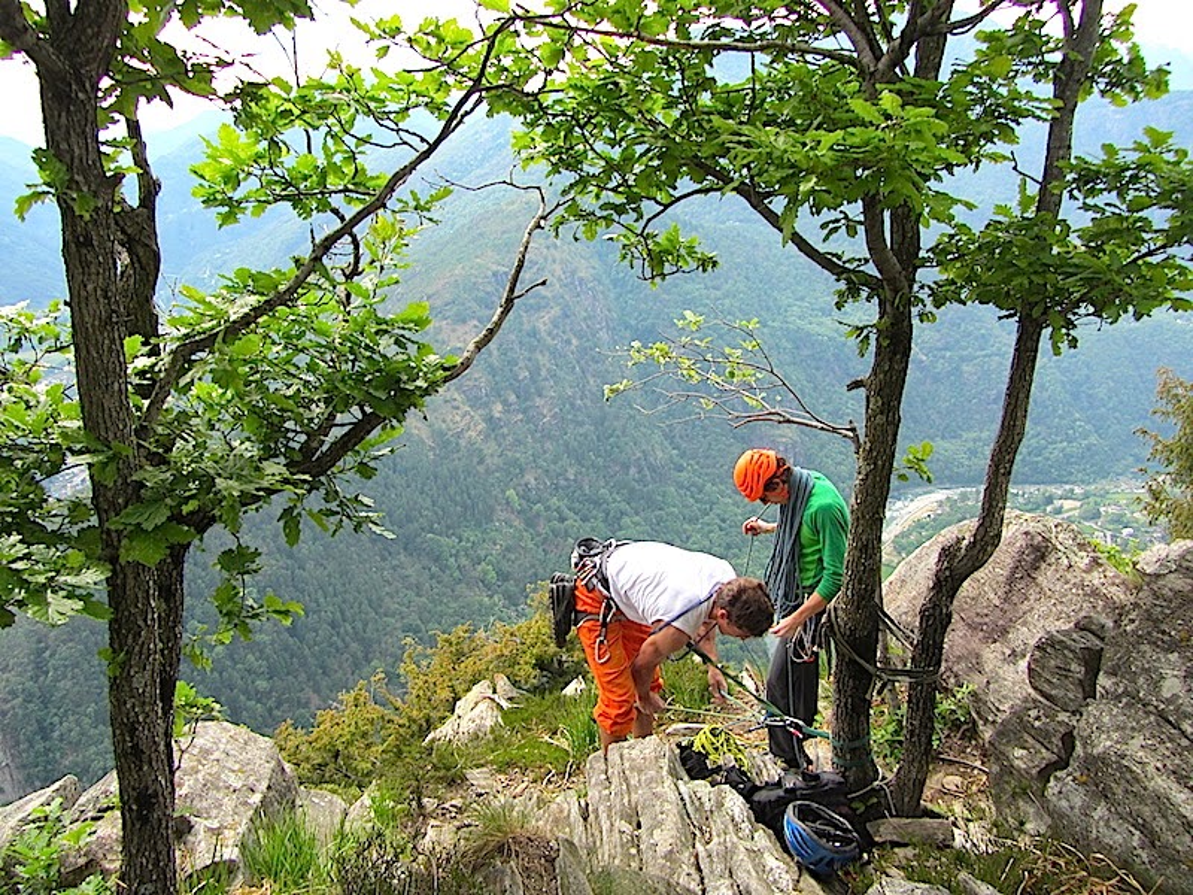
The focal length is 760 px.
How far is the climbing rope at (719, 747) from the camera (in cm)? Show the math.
Edge pixels: (701, 729), (745, 769)
Actual size ≈ 34.7 cm
Size in pixels = √((745 − 701)² + (769 − 729)²) = 59 px
Distance from the camera = focal length × actual size ÷ size in pixels = 760 × 34.7 ÷ 59 = 447.0 cm
